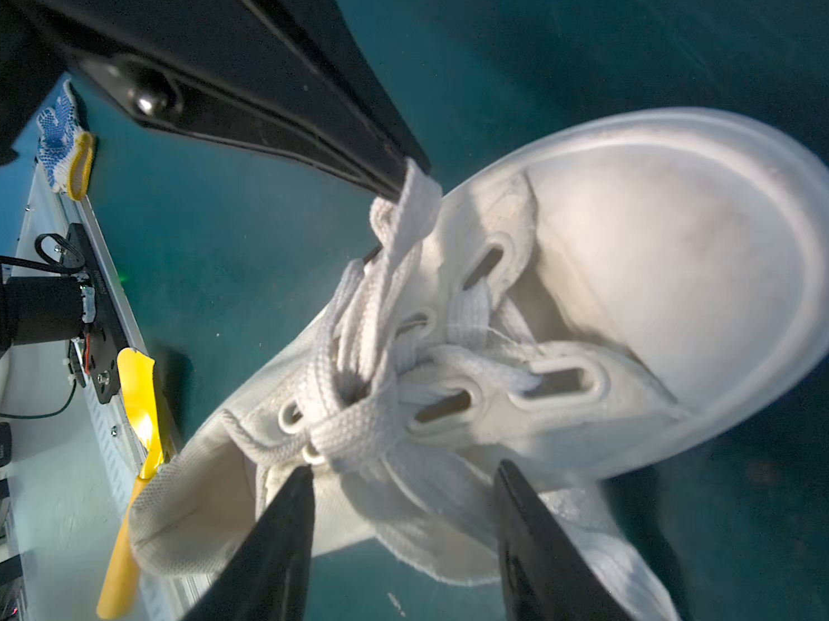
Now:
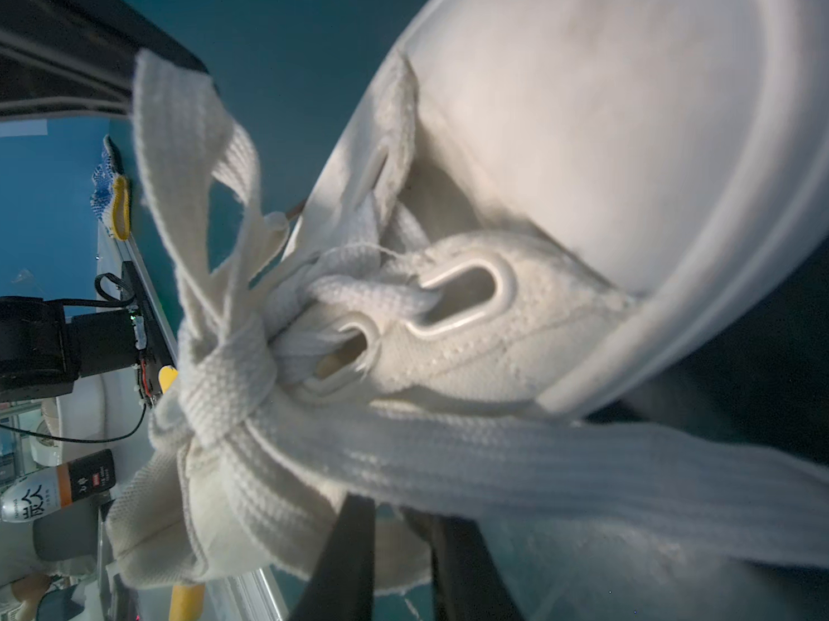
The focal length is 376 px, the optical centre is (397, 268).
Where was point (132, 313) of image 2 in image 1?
[82, 283]
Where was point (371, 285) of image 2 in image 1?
[493, 363]
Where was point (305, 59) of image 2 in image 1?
hidden
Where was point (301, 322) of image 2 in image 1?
[412, 375]
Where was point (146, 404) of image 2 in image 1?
[80, 381]
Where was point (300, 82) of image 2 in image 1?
hidden
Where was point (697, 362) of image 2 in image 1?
hidden
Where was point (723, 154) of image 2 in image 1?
[766, 344]
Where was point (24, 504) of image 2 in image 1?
out of view
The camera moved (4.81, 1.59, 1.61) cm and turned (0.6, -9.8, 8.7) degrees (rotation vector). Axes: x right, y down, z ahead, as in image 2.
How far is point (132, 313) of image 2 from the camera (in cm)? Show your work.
Match in image 1: (82, 283)
Lens distortion: small
With the camera's turn undone = (82, 283) rotated by (-0.6, 9.8, -8.7) degrees = (183, 323)
Disparity in x = 183 - 132 = 51 px
Pixels from centre = 183 - 397 = -214 px
Depth = (focal length * move right - pixels from centre * move ahead) / disparity = (376 * 4.81 - (-214) * 1.61) / 51 = (1808.56 - (-344.54)) / 51 = 2153.1 / 51 = 42.2 cm
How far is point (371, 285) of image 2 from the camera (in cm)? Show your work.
Match in image 1: (493, 363)
Lens distortion: small
With the camera's turn undone = (493, 363) rotated by (-0.6, 9.8, -8.7) degrees = (580, 352)
Disparity in x = 580 - 371 = 209 px
Pixels from centre = 580 - 397 = 183 px
Depth = (focal length * move right - pixels from centre * move ahead) / disparity = (376 * 4.81 - 183 * 1.61) / 209 = (1808.56 - 294.63) / 209 = 1513.93 / 209 = 7.2 cm
